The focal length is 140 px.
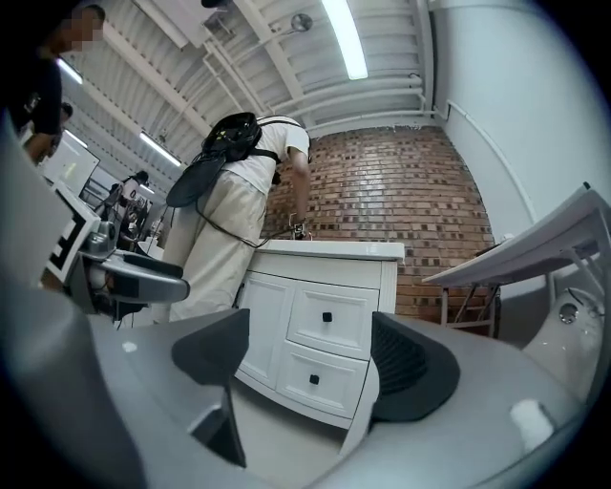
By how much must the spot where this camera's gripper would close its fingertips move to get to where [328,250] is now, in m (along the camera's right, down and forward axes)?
(0.082, -0.024, 0.367)

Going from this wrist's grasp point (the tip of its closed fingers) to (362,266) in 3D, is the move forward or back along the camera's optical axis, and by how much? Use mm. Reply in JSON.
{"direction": "forward", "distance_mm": 333}

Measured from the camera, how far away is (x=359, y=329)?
1.228 feet

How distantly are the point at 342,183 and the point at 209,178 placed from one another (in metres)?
0.993

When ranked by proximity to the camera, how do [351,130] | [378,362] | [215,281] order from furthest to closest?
[351,130], [215,281], [378,362]

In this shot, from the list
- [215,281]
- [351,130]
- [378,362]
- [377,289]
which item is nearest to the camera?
[378,362]

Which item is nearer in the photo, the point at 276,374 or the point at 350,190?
the point at 276,374

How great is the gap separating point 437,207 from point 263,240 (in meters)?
1.085

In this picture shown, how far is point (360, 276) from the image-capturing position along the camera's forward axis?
43.3cm

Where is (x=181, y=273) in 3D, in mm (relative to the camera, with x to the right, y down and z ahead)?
(-205, 52, 191)

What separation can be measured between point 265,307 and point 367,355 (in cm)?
39.7

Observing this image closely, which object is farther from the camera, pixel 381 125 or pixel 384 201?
pixel 381 125

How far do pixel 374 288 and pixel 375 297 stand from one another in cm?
2.6

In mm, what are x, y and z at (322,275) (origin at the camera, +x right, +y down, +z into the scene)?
(54, 115, 486)

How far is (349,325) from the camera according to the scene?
1.286 ft

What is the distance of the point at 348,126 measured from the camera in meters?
1.358

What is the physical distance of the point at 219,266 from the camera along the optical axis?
1.578 ft

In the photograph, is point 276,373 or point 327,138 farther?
point 327,138

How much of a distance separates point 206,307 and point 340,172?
1.324m

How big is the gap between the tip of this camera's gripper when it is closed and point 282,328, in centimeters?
45.6

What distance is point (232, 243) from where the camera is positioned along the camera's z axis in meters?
0.523

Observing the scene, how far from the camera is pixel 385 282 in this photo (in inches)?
15.51

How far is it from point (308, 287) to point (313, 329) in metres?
0.142

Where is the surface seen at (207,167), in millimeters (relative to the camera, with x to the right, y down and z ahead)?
(-369, -279, 442)

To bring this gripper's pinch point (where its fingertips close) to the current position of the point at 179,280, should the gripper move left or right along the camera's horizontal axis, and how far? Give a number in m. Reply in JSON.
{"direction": "left", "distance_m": 0.123}

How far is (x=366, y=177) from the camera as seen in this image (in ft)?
3.490

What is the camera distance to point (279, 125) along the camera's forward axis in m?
0.648
